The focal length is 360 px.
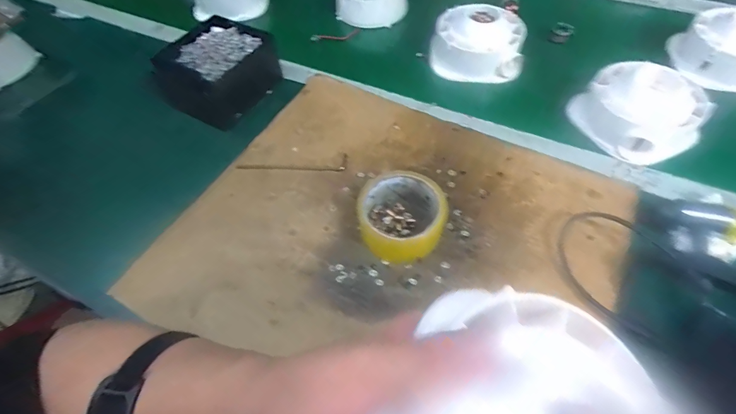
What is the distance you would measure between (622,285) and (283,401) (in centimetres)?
34.5

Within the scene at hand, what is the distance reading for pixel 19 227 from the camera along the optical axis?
593mm

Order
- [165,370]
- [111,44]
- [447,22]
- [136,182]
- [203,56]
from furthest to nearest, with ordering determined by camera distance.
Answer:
[111,44]
[136,182]
[447,22]
[203,56]
[165,370]

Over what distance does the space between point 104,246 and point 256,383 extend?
0.656m

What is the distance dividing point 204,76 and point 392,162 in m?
0.281

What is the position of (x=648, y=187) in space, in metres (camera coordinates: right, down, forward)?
(0.331, -0.023, 0.426)

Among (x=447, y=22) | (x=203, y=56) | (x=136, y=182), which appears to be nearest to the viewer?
(x=203, y=56)

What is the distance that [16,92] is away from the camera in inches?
24.49

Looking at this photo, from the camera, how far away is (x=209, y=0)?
65.4 centimetres

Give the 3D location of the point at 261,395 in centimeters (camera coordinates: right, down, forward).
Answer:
(-5.3, 9.5, 18.1)

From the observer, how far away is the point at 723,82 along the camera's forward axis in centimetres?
52.4

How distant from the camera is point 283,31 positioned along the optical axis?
798 mm

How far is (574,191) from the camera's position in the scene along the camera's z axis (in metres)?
0.415

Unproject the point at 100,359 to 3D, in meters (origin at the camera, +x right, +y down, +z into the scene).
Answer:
(-0.192, 0.109, 0.258)

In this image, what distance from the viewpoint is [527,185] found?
1.410 feet

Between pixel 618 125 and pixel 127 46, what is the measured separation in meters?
0.883

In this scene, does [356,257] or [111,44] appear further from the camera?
[111,44]

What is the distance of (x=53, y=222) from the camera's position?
2.024ft

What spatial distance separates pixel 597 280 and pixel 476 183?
0.160 m

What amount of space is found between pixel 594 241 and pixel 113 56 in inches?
33.83

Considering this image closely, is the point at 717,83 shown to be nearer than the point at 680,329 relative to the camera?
No

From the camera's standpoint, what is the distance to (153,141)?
0.577 metres

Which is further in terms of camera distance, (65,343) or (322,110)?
(322,110)
